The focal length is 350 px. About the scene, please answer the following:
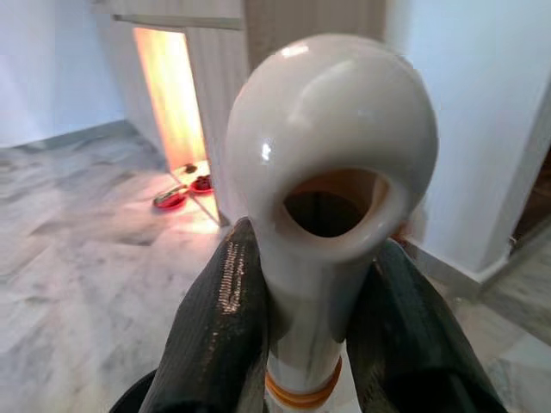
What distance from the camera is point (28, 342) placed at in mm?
1046

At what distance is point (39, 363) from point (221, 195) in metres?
0.755

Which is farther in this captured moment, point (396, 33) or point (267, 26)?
point (396, 33)

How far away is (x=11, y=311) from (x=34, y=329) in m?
0.148

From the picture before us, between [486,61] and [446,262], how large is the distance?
1.936 ft

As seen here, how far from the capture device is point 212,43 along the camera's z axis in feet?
3.175

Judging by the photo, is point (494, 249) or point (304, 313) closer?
point (304, 313)

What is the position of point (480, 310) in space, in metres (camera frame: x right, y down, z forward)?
(0.604, 0.313, 1.051)

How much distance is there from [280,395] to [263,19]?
889mm

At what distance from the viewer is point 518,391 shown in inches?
34.10

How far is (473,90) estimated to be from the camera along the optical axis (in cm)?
89.8

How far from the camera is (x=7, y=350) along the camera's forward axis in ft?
3.371

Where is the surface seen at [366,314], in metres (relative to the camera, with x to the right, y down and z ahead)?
(0.017, 0.021, 0.069)

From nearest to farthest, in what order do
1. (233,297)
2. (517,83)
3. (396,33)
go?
(233,297) < (517,83) < (396,33)

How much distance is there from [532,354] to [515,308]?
155 mm

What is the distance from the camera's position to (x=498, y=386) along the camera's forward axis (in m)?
0.871

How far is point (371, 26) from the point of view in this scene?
3.231 ft

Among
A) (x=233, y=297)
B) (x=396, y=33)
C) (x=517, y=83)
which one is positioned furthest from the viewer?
(x=396, y=33)

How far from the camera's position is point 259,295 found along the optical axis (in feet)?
0.215

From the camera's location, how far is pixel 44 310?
1.146m

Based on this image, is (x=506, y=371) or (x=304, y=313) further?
(x=506, y=371)

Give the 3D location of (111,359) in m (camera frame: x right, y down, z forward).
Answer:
(-0.478, 0.433, 0.984)

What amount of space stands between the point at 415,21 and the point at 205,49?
0.592 metres
